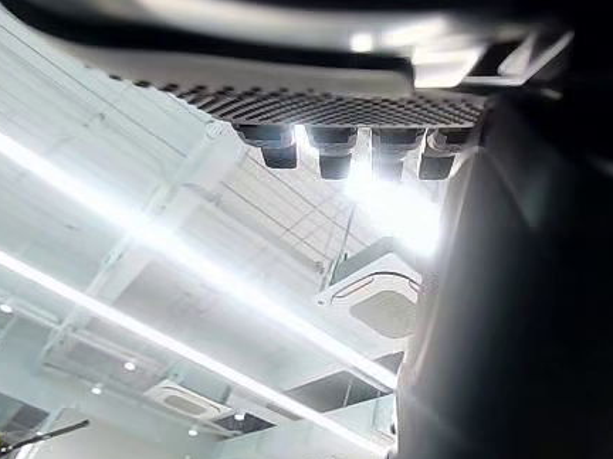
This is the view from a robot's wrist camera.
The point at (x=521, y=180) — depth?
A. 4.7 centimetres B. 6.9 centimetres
A
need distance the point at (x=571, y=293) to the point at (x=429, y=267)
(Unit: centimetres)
2.0 centimetres
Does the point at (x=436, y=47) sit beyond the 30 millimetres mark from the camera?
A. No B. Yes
B
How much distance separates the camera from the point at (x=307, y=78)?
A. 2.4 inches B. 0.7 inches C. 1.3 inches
A
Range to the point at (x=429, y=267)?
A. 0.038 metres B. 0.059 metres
B
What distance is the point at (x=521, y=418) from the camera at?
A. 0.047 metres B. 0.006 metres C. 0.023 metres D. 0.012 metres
A
